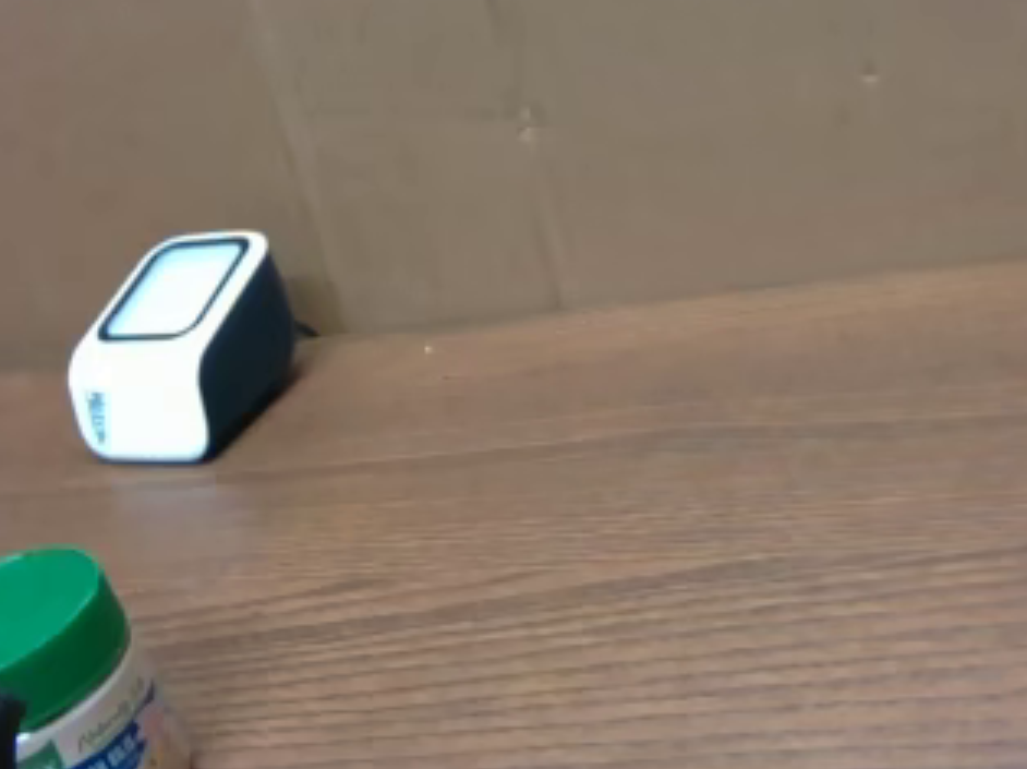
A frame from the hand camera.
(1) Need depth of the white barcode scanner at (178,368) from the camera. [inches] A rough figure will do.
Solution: 22 in
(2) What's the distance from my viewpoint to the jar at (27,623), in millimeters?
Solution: 313 mm
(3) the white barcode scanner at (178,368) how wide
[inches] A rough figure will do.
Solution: 5 in
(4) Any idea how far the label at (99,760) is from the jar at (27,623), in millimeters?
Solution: 47 mm
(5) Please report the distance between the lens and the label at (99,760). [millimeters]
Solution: 318 mm
